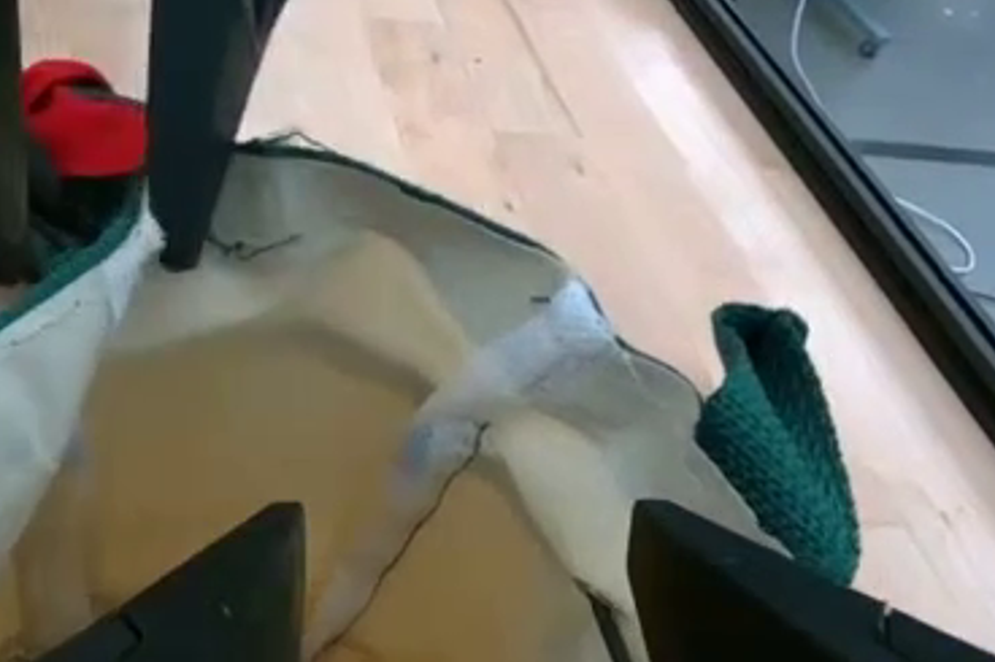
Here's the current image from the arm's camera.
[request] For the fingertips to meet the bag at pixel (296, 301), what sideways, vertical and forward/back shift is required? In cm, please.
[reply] left 2.5 cm, up 1.7 cm and forward 4.6 cm
